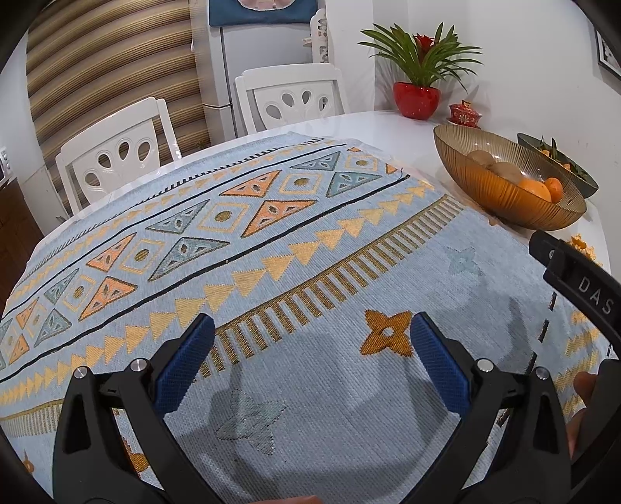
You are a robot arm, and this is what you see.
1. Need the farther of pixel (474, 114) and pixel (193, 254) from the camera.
pixel (474, 114)
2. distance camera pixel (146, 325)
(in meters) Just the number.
0.150
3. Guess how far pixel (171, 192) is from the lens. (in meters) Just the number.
0.291
